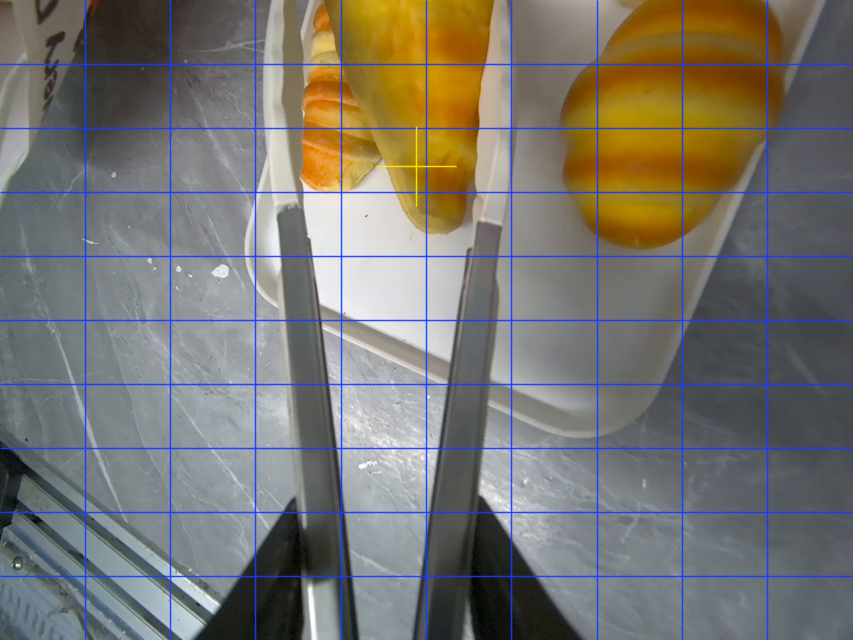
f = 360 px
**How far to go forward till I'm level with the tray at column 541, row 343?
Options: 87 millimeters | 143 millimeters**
87 millimeters

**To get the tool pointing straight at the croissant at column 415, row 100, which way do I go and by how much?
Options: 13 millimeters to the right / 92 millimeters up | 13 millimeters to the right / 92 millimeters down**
13 millimeters to the right / 92 millimeters up

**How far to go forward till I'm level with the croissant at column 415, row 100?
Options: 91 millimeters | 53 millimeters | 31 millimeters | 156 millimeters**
91 millimeters

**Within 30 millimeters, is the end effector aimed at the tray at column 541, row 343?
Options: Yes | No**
No

